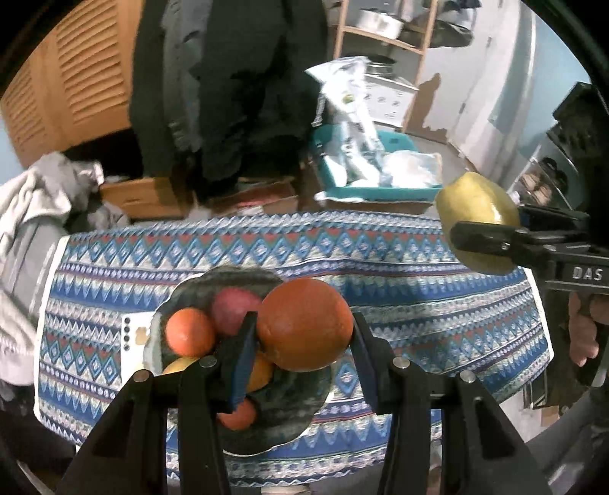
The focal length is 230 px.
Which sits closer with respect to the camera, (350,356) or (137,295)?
(350,356)

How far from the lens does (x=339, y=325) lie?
0.324 feet

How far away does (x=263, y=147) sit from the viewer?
579 millimetres

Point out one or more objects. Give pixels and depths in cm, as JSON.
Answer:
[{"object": "blue patterned cloth", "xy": [400, 267], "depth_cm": 39.1}, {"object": "round orange fruit", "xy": [305, 324], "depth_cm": 9.5}]

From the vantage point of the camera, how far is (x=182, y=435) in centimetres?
4.2

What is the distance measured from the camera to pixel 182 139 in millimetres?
454

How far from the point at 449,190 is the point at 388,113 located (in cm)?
69.7

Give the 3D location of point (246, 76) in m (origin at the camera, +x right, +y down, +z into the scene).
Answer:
(-0.110, -0.348, 0.343)

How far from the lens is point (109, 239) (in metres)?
0.32

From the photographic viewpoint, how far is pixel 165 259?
0.34m

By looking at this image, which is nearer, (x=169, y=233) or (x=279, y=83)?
(x=169, y=233)

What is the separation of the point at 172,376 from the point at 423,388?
0.09 metres

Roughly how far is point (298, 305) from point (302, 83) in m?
0.52

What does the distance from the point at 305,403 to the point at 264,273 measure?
0.593 feet

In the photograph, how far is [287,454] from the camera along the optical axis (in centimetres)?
21.1

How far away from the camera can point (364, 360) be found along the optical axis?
0.280 ft

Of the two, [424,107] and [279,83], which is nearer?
[279,83]

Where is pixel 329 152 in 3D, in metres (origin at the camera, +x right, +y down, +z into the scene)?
(0.072, -0.282, 0.587)
